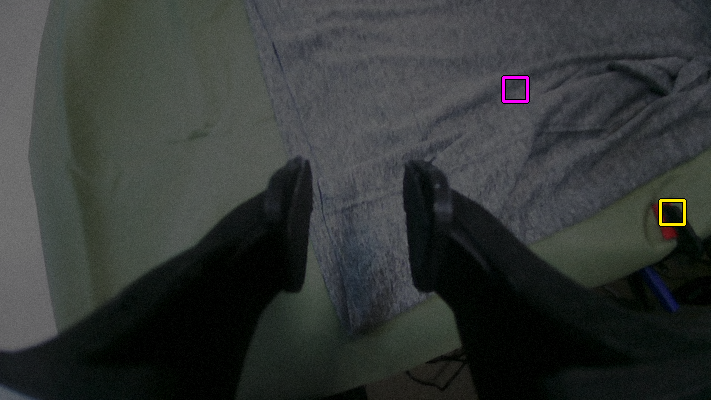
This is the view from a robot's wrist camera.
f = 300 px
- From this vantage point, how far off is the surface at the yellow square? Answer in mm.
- 268 mm.
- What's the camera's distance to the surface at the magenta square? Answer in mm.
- 290 mm.
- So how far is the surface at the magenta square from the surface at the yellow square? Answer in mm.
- 179 mm.
